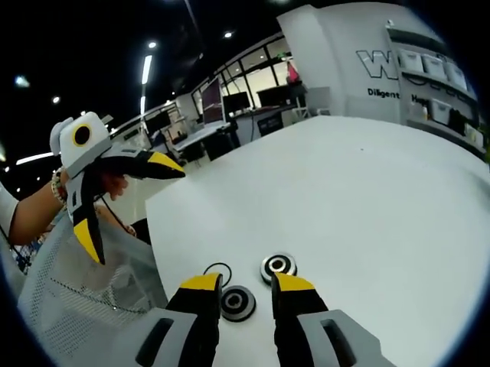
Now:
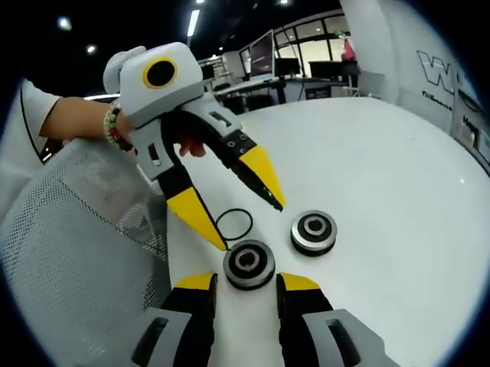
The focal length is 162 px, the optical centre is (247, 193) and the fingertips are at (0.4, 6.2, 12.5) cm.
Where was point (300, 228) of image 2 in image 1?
[267, 269]
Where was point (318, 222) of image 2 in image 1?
[279, 261]
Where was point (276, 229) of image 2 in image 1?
[249, 273]
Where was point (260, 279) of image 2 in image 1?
[246, 312]
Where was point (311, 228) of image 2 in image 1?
[275, 267]
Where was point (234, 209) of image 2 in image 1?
[215, 264]
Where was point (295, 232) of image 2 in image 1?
[263, 273]
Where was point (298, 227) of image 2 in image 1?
[265, 268]
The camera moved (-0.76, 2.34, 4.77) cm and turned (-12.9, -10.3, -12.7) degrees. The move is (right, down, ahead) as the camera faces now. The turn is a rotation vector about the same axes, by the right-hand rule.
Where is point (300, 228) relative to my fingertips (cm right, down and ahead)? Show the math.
In image 1: (267, 269)
Lens distortion: too large to triangulate
Depth ≈ 13.3 cm
Right of the camera ≈ 4.6 cm
Down from the camera ≈ 3.0 cm
From the fingertips = (right, down, depth) - fingertips = (4.6, 3.0, 13.3) - (0.4, 6.2, 12.5) = (4.2, -3.2, 0.8) cm
Between the fingers? no
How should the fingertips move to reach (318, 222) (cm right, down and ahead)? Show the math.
In image 1: (279, 261)
Lens distortion: too large to triangulate
Depth ≈ 13.1 cm
Right of the camera ≈ 6.2 cm
Down from the camera ≈ 2.5 cm
From the fingertips = (right, down, depth) - fingertips = (6.2, 2.5, 13.1) - (0.4, 6.2, 12.5) = (5.8, -3.7, 0.6) cm
Between the fingers? no
